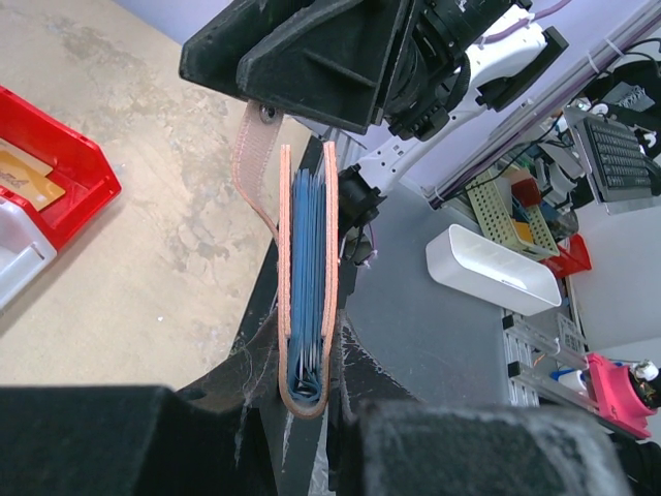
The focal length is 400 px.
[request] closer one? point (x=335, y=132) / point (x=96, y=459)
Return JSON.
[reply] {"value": "point (x=96, y=459)"}
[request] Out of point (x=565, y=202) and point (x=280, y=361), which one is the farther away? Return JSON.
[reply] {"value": "point (x=565, y=202)"}
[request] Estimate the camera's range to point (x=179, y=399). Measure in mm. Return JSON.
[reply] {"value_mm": 39}
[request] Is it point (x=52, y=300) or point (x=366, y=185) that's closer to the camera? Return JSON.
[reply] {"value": "point (x=52, y=300)"}
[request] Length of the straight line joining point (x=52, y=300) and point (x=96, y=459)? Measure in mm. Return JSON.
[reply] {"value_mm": 512}
